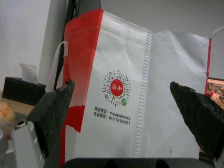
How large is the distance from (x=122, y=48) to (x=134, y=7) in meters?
2.04

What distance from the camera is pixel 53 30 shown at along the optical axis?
89.9cm

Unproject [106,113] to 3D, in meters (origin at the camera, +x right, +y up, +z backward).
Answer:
(-0.011, -0.036, -0.185)

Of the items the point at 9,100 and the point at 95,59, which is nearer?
the point at 95,59

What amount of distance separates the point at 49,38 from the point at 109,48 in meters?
0.86

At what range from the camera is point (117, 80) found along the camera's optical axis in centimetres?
19.3

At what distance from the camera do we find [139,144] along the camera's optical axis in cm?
18.5

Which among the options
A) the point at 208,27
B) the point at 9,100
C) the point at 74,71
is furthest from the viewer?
the point at 208,27

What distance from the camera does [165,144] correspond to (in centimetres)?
18.7

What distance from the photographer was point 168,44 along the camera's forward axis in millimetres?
203

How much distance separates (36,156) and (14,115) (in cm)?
52.5

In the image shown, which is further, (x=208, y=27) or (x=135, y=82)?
(x=208, y=27)

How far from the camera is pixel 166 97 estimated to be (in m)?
0.19

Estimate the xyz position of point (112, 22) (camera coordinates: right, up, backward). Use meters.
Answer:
(-0.002, 0.082, -0.201)

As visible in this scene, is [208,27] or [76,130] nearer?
[76,130]

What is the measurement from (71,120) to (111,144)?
0.07 meters

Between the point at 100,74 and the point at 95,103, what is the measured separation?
0.04 m

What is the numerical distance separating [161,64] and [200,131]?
0.419ft

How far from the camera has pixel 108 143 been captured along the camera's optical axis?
181 mm

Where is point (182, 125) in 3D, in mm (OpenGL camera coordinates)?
(117, -51, -190)

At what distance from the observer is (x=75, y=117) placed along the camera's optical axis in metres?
0.19

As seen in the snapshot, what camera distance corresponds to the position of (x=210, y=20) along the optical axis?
1.88 meters

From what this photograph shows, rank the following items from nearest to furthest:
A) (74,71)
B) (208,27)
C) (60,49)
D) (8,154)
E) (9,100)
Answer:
(8,154) < (74,71) < (60,49) < (9,100) < (208,27)
